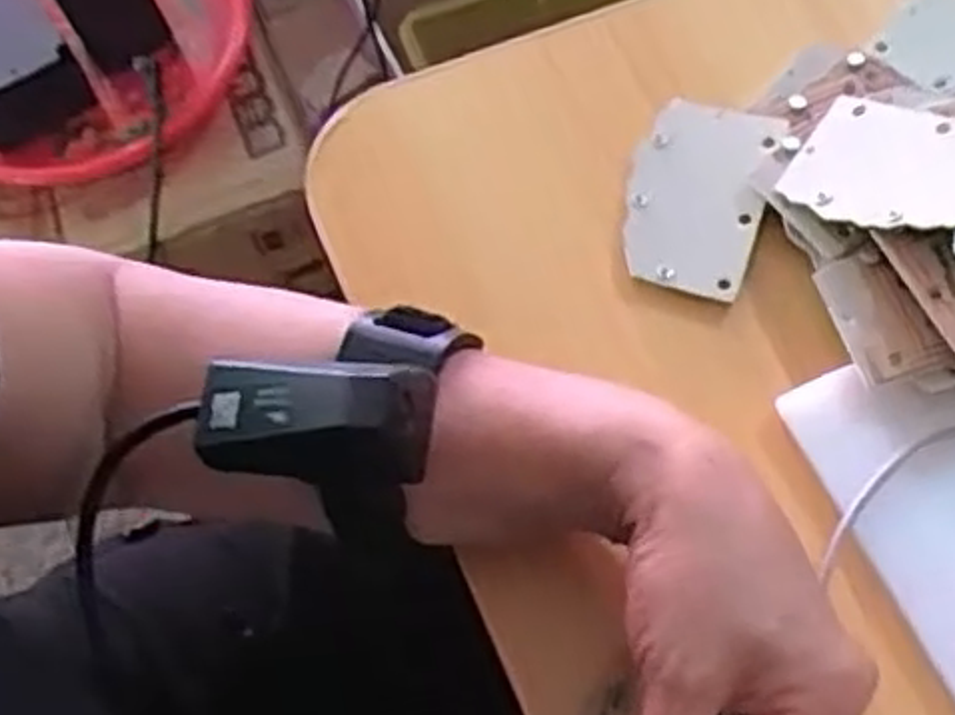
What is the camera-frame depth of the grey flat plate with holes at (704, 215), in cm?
47.4
